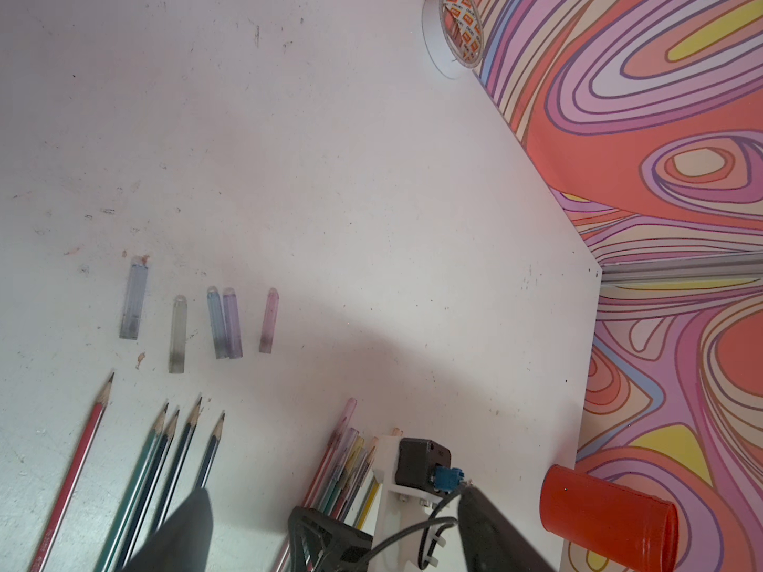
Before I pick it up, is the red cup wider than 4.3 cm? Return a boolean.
True
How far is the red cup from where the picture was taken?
About 51.5 cm.
